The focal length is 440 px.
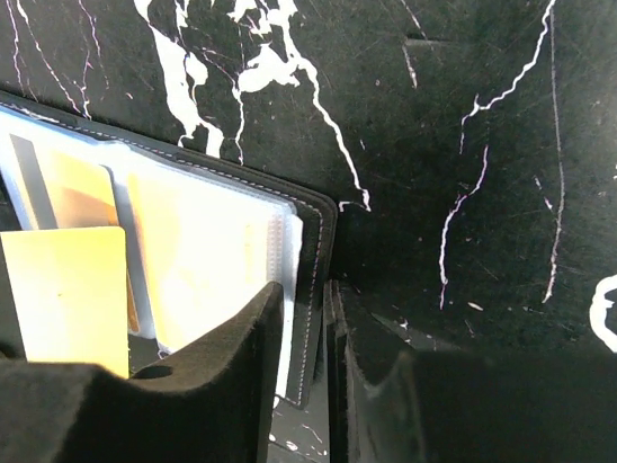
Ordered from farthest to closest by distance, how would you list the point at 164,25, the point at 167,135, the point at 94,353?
the point at 94,353, the point at 167,135, the point at 164,25

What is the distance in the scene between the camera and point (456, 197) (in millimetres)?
115

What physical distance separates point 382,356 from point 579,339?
0.075m

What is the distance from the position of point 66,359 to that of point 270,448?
124 mm

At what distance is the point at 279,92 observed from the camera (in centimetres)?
12.2

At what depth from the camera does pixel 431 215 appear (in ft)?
0.396

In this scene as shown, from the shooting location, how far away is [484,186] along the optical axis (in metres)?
0.110

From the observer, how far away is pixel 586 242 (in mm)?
105

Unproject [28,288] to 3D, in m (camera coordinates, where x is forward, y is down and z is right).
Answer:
(0.148, 0.019, -0.092)

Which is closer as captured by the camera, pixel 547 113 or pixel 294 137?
pixel 547 113

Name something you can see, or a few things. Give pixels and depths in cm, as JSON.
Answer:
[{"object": "desk", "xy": [473, 133], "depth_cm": 10.4}, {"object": "gold credit card", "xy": [61, 285], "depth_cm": 15.3}]

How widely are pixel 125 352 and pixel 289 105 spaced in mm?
122

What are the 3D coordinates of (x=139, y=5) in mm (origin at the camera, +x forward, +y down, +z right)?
(127, -64, -48)

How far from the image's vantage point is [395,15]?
9.9 centimetres

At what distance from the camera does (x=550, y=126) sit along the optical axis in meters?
0.096

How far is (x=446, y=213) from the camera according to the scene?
0.118 m

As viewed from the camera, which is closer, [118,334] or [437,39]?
[437,39]

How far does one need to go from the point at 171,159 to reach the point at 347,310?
0.254 feet
